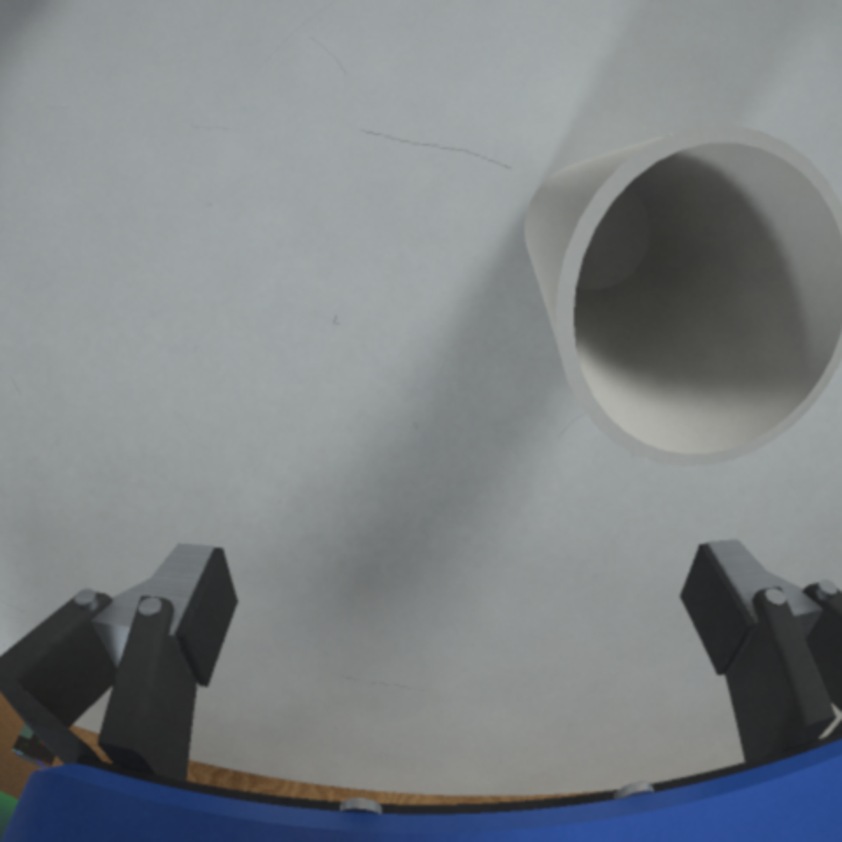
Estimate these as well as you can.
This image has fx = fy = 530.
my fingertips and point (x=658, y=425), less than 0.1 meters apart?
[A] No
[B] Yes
[B] Yes
